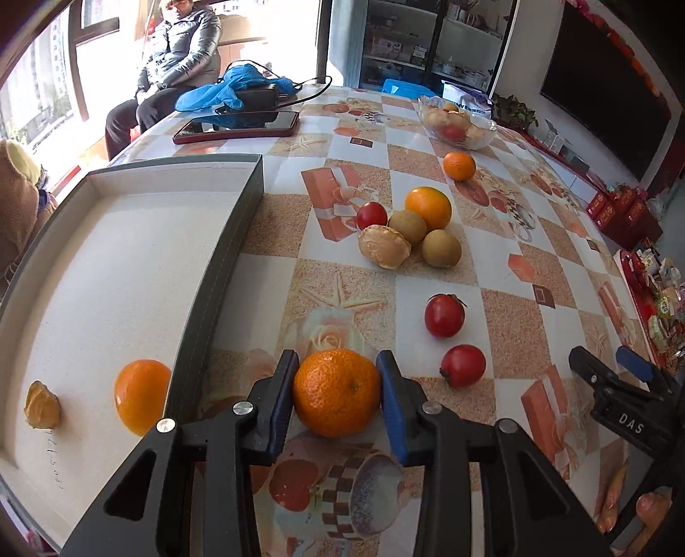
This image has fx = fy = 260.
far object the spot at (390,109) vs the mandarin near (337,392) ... The spot at (390,109)
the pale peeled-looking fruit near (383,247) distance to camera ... 5.9 in
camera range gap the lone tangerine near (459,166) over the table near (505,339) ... 3.1 in
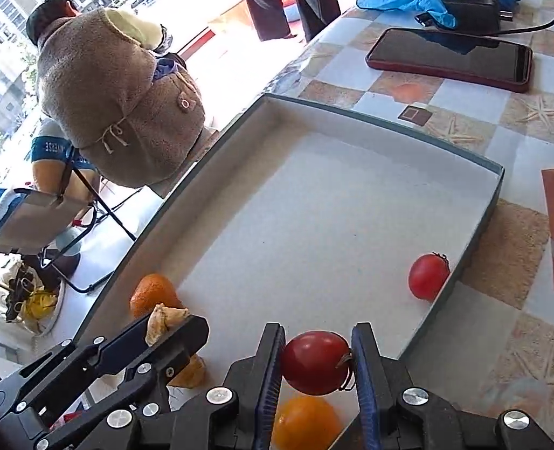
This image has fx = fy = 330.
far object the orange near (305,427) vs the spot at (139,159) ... The spot at (139,159)
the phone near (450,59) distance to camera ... 9.8 in
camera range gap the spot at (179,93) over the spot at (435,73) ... 23.9 in
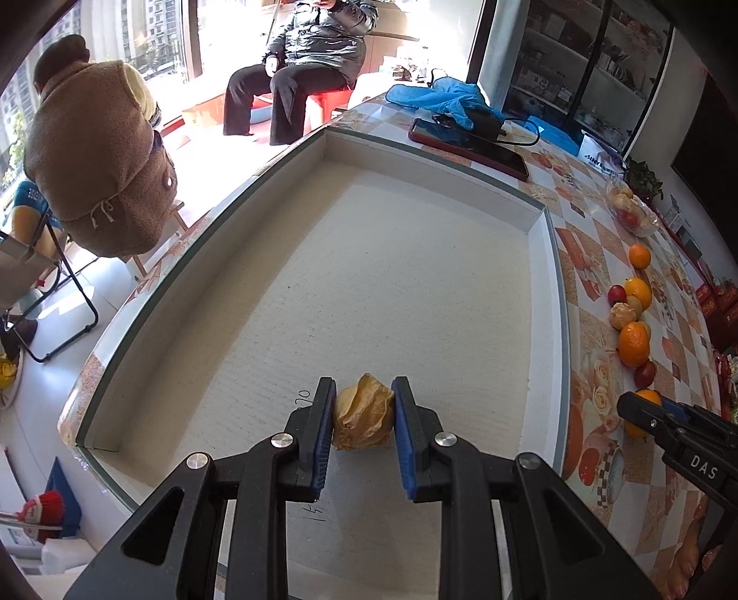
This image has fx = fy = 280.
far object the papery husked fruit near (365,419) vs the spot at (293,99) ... The spot at (293,99)
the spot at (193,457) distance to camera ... 2.4 in
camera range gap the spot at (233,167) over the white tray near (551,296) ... 39.5 in
